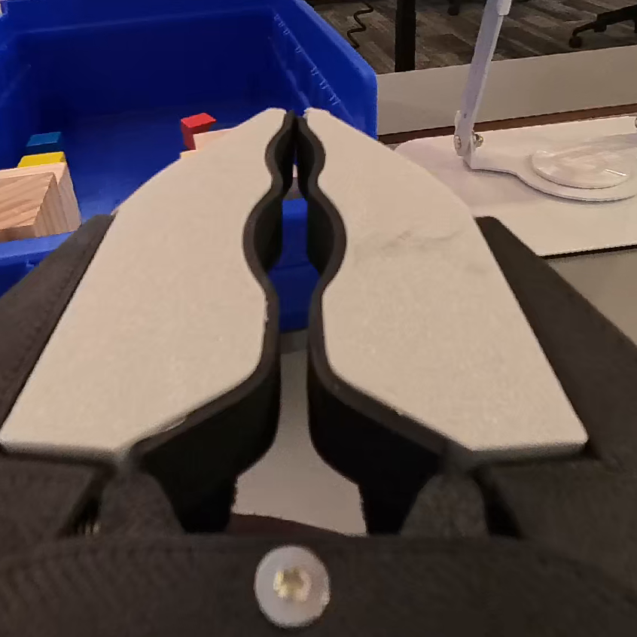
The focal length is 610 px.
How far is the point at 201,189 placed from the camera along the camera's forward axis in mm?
97

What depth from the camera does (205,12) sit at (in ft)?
1.45

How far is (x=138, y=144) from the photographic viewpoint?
44.1cm

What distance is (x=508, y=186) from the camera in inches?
15.83

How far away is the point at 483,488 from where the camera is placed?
2.64 inches

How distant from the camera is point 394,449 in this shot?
2.86 inches

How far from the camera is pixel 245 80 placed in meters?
0.48

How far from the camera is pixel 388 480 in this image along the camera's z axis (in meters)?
0.08

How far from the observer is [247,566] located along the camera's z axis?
2.24 inches
